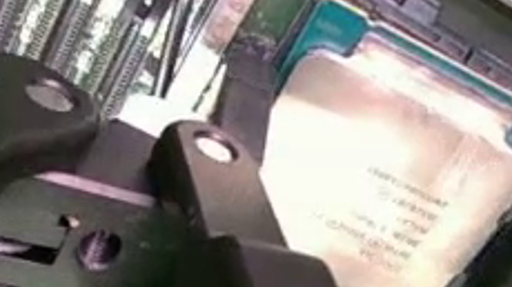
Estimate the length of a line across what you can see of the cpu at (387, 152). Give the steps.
Actual size ≈ 4.5 cm
Edges: (286, 64), (486, 238)
Size in pixels = √((486 - 286)² + (238 - 64)²) = 265 px
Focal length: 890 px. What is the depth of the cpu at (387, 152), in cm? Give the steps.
Depth = focal length · actual size / size in pixels = 890 · 4.5 / 265 = 15.1 cm
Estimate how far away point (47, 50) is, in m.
0.142
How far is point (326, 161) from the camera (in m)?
0.145
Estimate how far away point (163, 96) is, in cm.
14.7
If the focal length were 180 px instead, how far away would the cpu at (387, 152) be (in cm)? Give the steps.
Depth = focal length · actual size / size in pixels = 180 · 4.5 / 265 = 3.1 cm
